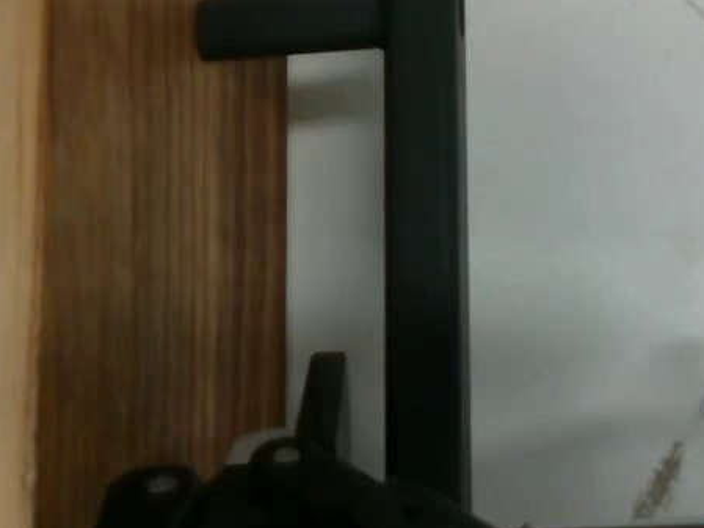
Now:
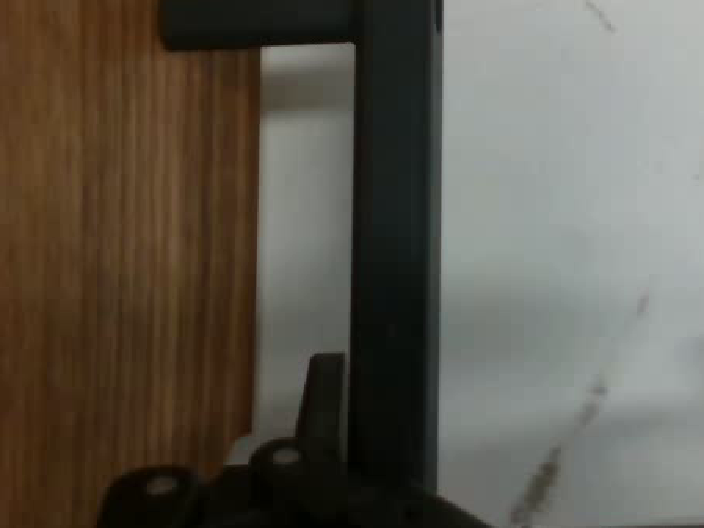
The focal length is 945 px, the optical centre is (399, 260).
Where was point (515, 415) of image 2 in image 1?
[632, 412]
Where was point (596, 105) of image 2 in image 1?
[701, 102]
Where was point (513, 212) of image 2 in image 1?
[621, 209]
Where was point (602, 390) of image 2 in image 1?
out of view
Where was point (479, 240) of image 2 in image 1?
[587, 238]
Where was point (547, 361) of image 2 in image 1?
[663, 356]
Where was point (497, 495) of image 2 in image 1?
[618, 492]
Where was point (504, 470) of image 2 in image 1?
[623, 467]
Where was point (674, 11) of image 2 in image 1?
out of view
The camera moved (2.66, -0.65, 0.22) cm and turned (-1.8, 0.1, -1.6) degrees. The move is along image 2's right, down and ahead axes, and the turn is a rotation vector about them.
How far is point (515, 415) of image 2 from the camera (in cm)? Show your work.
Same point in image 1: (632, 412)
Lens distortion: small
With the camera's turn undone = (632, 412) rotated by (1.8, -0.1, 1.6) degrees = (625, 388)
Disparity in x = 625 - 515 = 110 px
Pixels from centre = 625 - 399 = 226 px
Depth = (focal length · move right - pixels from centre · move ahead) / disparity = (945 · 2.66 - 226 · 0.22) / 110 = (2513.7 - 49.72) / 110 = 2463.98 / 110 = 22.4 cm
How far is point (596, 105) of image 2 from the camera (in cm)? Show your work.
Same point in image 1: (701, 102)
Lens distortion: small
With the camera's turn undone = (701, 102) rotated by (1.8, -0.1, 1.6) degrees = (706, 80)
Disparity in x = 706 - 596 = 110 px
Pixels from centre = 706 - 399 = 307 px
Depth = (focal length · move right - pixels from centre · move ahead) / disparity = (945 · 2.66 - 307 · 0.22) / 110 = (2513.7 - 67.54) / 110 = 2446.16 / 110 = 22.2 cm
